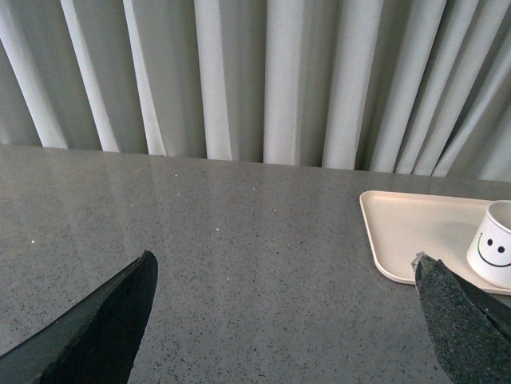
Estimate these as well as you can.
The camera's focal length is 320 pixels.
1. How far from the tips of my gripper is the mug? Round it.
roughly 0.42 metres
